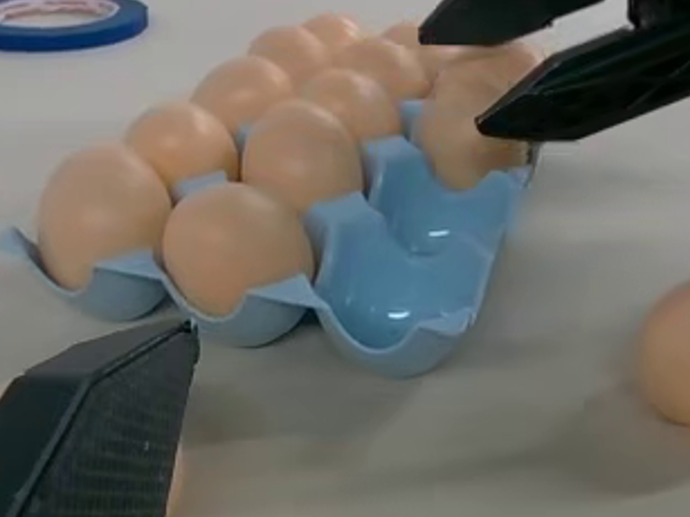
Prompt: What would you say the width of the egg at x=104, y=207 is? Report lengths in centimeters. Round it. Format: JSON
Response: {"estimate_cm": 4}

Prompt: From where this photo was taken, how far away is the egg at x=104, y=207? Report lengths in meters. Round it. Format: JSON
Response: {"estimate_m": 0.26}

